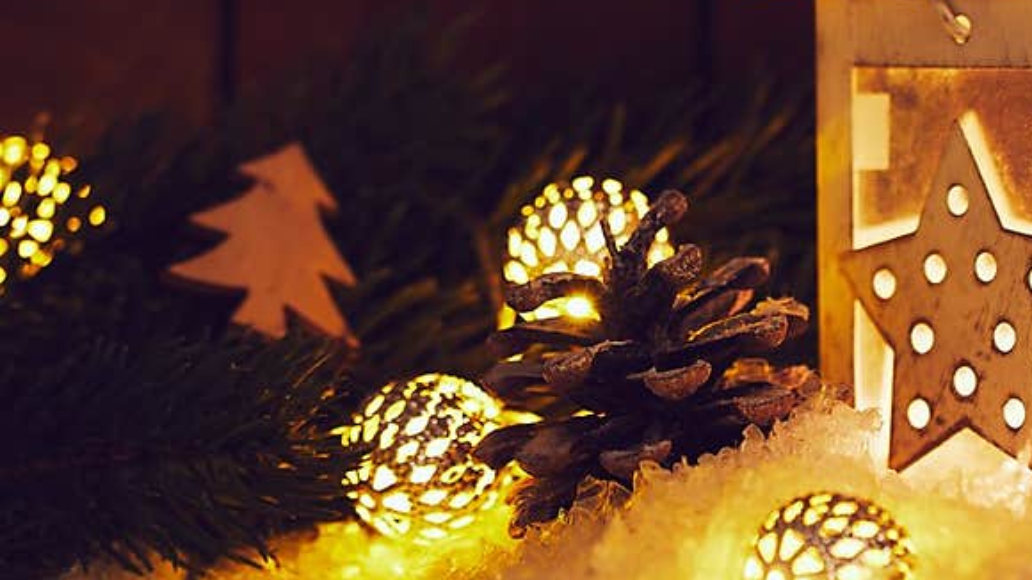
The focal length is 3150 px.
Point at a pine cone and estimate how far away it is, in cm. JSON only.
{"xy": [639, 369], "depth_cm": 55.2}
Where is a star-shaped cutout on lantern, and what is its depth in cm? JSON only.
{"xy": [965, 314], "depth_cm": 55.1}
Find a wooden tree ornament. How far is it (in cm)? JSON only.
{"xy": [276, 249], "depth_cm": 61.2}
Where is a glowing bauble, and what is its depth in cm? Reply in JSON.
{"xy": [572, 239], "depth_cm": 59.4}
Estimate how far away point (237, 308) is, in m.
0.60
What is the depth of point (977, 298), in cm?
55.0
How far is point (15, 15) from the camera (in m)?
0.72
